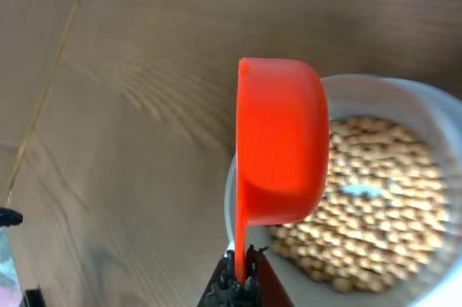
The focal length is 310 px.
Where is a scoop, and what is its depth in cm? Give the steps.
Location: (281, 109)
Opposite edges: (236, 170), (324, 170)
Size in the image = 324 - 236 = 88 px
True size ≈ 2.8 cm
Distance from the camera = focal length × true size / size in the image = 310 × 2.8 / 88 = 9.9 cm
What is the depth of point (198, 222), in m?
0.32
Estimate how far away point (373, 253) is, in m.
0.16
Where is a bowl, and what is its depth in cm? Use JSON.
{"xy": [460, 277], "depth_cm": 14.6}
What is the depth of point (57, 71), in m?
0.71
